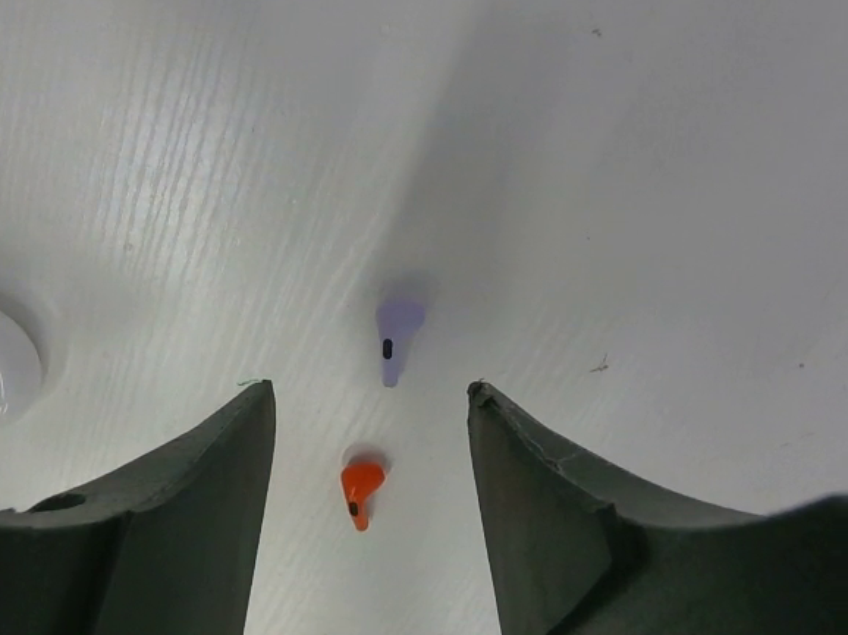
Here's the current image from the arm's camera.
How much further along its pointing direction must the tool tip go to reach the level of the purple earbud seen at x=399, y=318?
~1.6 inches.
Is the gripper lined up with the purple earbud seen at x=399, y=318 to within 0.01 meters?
Nope.
